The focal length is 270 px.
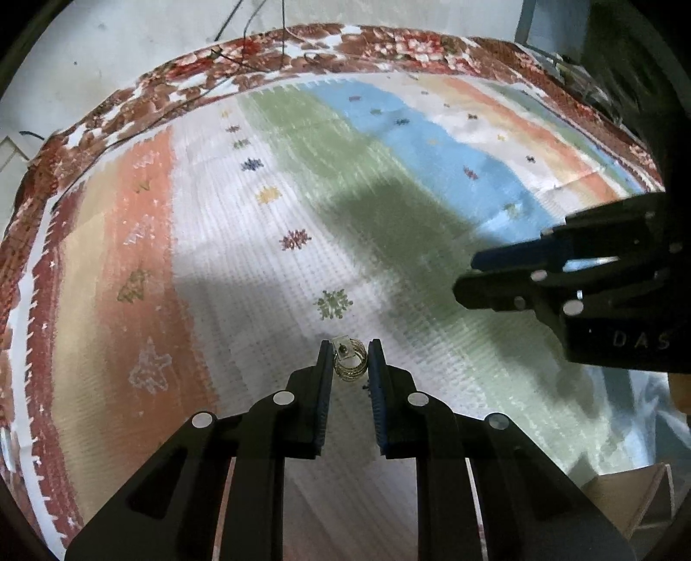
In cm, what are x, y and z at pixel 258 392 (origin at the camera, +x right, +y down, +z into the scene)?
(-5.1, 5.9, 13.2)

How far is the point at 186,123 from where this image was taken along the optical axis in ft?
0.99

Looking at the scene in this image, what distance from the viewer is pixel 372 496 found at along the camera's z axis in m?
0.10

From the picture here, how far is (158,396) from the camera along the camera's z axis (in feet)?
0.40

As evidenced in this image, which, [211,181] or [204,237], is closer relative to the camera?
[204,237]

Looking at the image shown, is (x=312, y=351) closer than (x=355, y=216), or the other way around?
(x=312, y=351)

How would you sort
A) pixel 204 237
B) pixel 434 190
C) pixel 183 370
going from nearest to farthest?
pixel 183 370 → pixel 204 237 → pixel 434 190

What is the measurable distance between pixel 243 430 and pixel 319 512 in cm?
8.3

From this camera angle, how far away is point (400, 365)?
0.14 m

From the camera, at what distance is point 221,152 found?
0.25 meters

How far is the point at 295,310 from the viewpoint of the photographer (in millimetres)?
159

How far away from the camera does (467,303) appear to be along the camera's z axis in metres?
0.12

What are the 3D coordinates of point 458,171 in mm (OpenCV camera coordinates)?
(112, -117, 241)

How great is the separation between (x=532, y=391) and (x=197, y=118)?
0.53 m

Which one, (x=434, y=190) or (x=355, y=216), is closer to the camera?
(x=355, y=216)

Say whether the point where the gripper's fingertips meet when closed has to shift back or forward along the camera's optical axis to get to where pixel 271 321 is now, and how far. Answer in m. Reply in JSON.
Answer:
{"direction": "forward", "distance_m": 0.024}

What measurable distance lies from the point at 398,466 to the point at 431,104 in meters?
0.47

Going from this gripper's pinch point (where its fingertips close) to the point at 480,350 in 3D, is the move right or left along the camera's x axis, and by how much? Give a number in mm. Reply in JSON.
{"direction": "right", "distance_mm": 82}

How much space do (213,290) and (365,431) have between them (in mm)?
130

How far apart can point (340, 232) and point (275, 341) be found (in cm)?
9.2

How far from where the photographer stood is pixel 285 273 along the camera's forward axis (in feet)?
0.57

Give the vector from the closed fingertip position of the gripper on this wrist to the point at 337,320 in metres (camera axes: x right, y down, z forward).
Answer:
(-0.007, -0.014, 0.027)

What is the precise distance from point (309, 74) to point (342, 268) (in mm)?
481

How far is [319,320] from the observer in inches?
6.18

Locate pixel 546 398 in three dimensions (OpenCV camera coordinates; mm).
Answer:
(132, 76, 129)

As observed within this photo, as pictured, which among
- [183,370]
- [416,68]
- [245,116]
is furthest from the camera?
[416,68]

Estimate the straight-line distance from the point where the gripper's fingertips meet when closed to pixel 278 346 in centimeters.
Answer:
4.4
